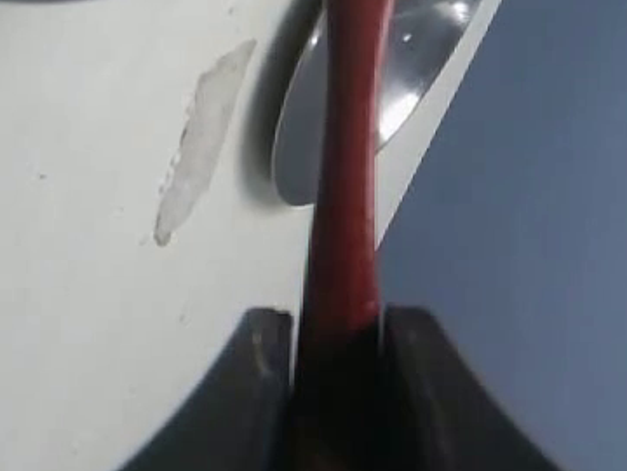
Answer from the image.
Let me know the depth of pixel (298, 274). Reply in plain English. The distance from the camera to pixel (298, 274) is 21.6 in.
From the camera's point of view, which is nearer: pixel (350, 436) or pixel (49, 243)? Reply in plain English. Measured from the camera, the closer of pixel (350, 436) and pixel (49, 243) is pixel (350, 436).
I'd like to know the distance between pixel (350, 436) and pixel (612, 229). Reply in plain English. distance from pixel (350, 436) to pixel (612, 229) is roughly 29.8 in
Estimate how far pixel (401, 459) lies from pixel (584, 27) in the physical scene. Reply in plain English. Pixel (401, 459) lies at a distance from pixel (584, 27) of about 29.7 in.
